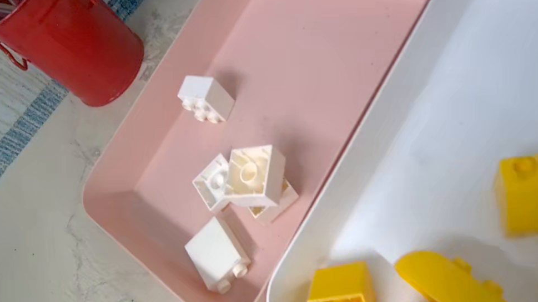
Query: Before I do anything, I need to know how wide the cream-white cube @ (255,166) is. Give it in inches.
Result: 1.4 in
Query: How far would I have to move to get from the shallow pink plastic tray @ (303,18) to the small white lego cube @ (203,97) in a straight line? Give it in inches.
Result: 4.4 in
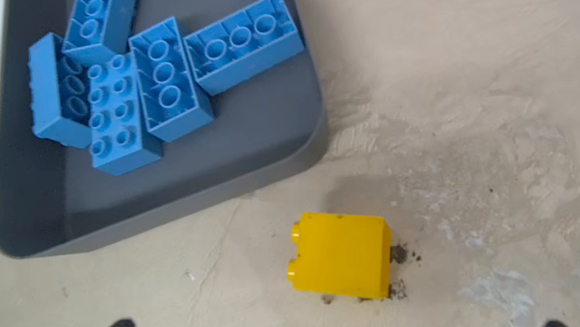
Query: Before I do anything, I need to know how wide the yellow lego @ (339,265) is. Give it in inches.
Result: 1.6 in
